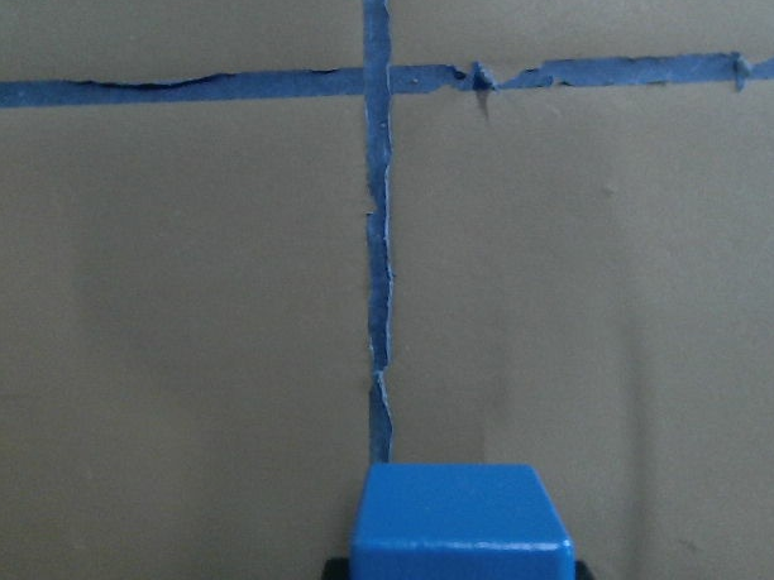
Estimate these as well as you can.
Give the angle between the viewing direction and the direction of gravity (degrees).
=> 6°
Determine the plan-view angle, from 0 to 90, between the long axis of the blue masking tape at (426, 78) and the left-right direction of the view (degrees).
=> 1°
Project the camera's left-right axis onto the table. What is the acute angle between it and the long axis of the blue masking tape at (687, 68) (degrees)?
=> 1°
